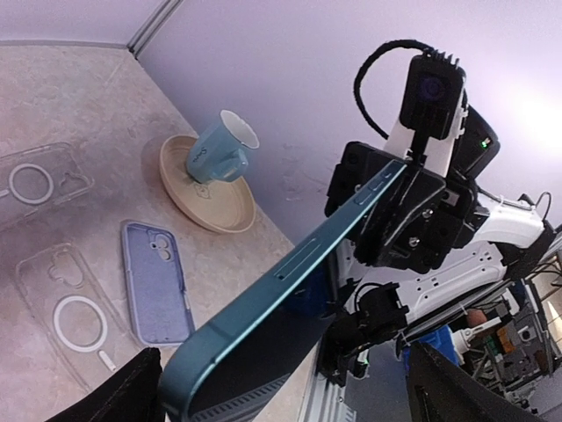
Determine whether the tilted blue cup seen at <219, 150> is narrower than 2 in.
No.

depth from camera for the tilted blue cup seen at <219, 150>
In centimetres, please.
45.5 cm.

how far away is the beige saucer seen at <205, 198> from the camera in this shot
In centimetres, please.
50.0 cm.

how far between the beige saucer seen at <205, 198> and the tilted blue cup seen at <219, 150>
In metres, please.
0.088 m.

